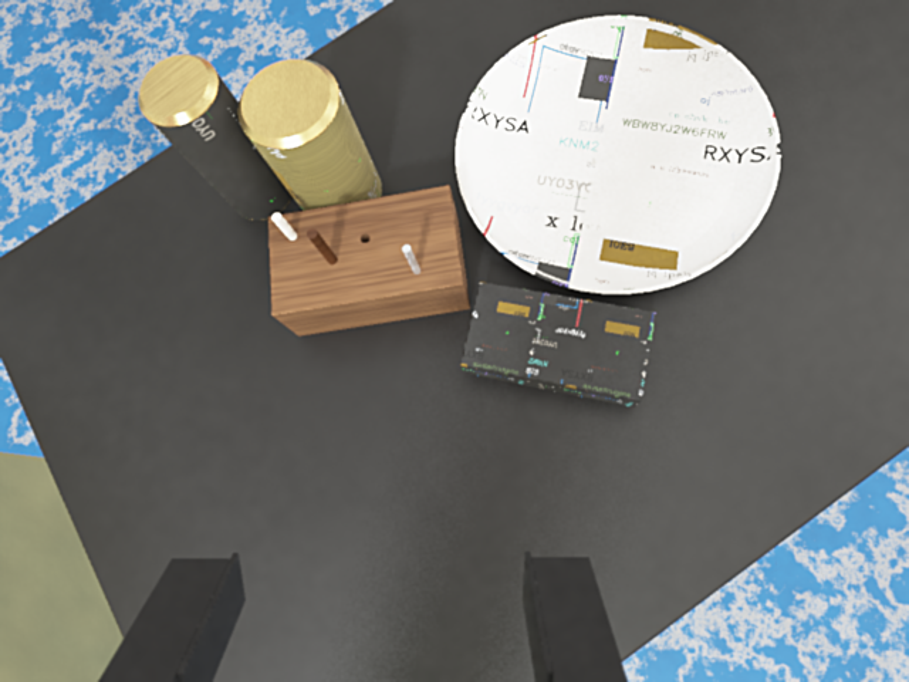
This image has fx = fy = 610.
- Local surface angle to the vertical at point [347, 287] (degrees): 90
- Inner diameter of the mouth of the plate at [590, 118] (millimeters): 232
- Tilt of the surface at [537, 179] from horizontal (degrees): 0
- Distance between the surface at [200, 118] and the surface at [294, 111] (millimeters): 58
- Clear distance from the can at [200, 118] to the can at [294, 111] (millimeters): 9
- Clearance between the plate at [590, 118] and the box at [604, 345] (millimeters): 9
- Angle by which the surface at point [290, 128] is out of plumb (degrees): 89
